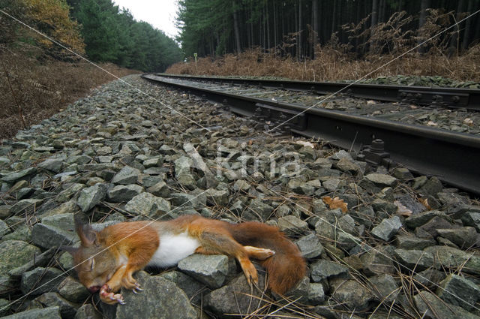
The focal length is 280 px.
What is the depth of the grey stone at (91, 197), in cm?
49.2
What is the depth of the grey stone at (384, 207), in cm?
51.4
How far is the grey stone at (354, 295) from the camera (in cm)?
33.8
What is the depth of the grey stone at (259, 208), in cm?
51.6
